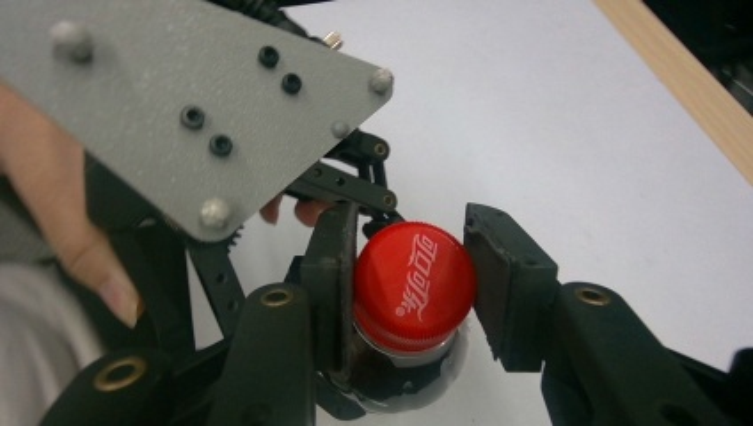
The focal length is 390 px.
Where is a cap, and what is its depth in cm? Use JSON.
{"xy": [412, 283], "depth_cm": 8.6}
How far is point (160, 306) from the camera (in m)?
0.118
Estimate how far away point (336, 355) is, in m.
0.076
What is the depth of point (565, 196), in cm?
33.6
